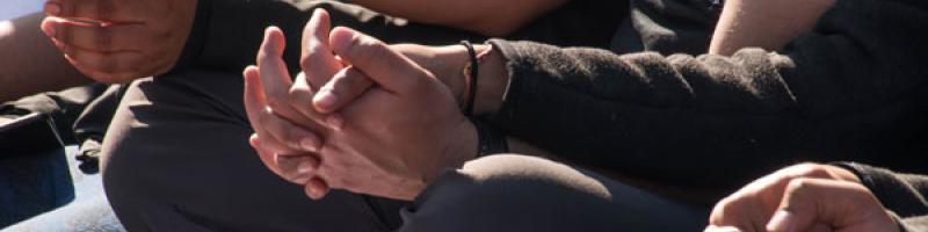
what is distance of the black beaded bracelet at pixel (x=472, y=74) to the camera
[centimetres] 141
